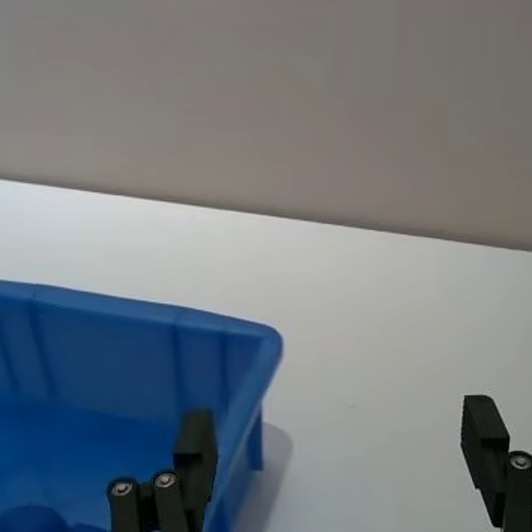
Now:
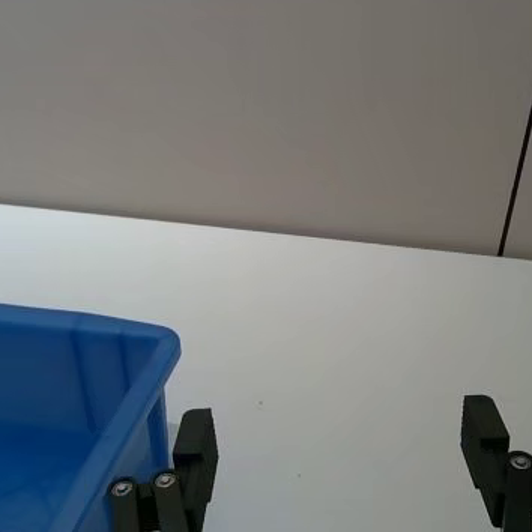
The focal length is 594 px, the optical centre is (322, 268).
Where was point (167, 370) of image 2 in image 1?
[271, 371]
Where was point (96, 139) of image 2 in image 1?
[179, 126]
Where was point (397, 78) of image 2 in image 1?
[495, 70]
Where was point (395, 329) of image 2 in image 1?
[487, 334]
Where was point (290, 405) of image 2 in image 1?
[383, 409]
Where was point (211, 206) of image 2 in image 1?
[290, 198]
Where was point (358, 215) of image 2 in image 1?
[443, 212]
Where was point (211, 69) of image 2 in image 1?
[300, 58]
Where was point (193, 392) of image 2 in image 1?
[282, 391]
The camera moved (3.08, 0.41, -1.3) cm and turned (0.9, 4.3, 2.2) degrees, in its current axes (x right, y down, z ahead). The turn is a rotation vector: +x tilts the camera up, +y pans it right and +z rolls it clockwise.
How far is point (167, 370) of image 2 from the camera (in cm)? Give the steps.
In image 1: (271, 371)
Lens distortion: small
Without the rotation = (271, 371) rotated by (-0.9, -4.3, -2.2) degrees = (230, 384)
Disparity in x = 230 − 167 = 63 px
Pixels from centre = 230 − 322 = -92 px
Depth = (focal length × move right − pixels from centre × move ahead) / disparity = (594 × 3.08 − (-92) × (-1.3)) / 63 = (1829.52 − 119.6) / 63 = 1709.92 / 63 = 27.1 cm
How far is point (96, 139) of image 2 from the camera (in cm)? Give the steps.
In image 1: (179, 126)
Lens distortion: small
Without the rotation = (179, 126) rotated by (-0.9, -4.3, -2.2) degrees = (126, 139)
Disparity in x = 126 − 96 = 30 px
Pixels from centre = 126 − 322 = -196 px
Depth = (focal length × move right − pixels from centre × move ahead) / disparity = (594 × 3.08 − (-196) × (-1.3)) / 30 = (1829.52 − 254.8) / 30 = 1574.72 / 30 = 52.5 cm
